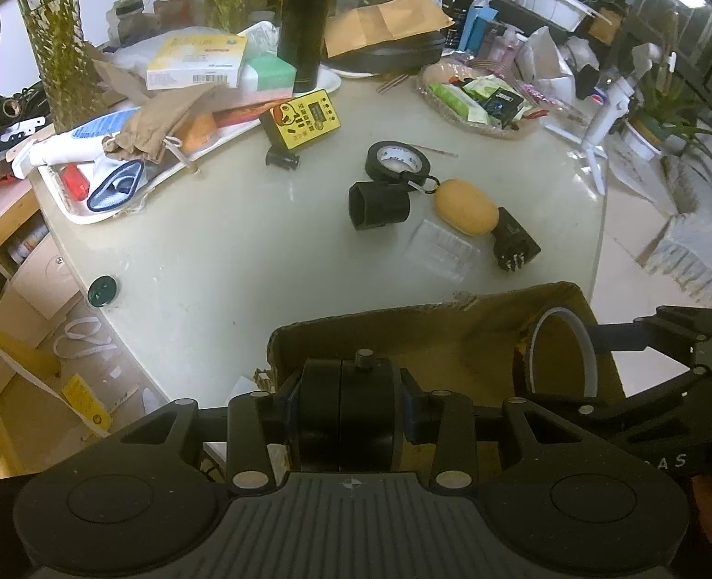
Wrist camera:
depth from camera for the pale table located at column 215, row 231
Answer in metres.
About 0.30 m.

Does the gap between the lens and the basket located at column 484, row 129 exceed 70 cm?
No.

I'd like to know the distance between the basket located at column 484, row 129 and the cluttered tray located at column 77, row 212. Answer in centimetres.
About 54 cm.

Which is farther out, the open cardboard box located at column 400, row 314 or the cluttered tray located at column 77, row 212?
The cluttered tray.

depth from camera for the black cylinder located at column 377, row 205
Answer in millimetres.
About 297 mm.

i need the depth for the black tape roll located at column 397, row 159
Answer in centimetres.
About 39 cm.

